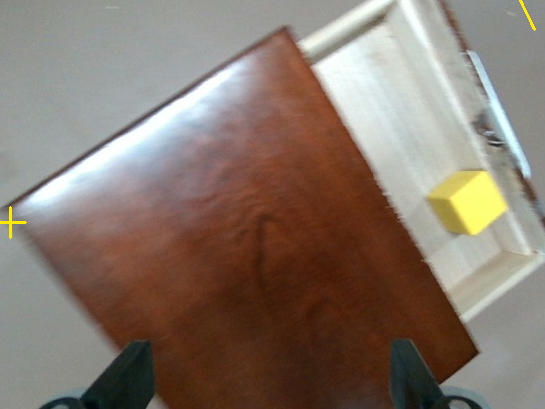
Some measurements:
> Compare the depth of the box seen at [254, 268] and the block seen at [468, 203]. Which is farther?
Depth comparison of the box seen at [254, 268] and the block seen at [468, 203]: the farther is the block.
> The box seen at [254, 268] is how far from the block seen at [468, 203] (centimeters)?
Taking depth into account, the block seen at [468, 203] and the box seen at [254, 268] are 23.4 cm apart.
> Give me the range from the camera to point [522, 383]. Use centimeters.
The camera is separated from point [522, 383] by 62.5 cm.
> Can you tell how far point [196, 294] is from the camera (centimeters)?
The estimated depth of point [196, 294] from the camera is 32.7 cm.
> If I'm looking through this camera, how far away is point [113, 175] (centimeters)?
In camera coordinates, point [113, 175] has a depth of 31.0 cm.
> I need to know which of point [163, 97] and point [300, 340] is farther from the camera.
Between point [163, 97] and point [300, 340], the one lying at greater depth is point [163, 97].
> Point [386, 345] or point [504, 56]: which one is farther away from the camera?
Of point [386, 345] and point [504, 56], the camera is farther from point [504, 56].
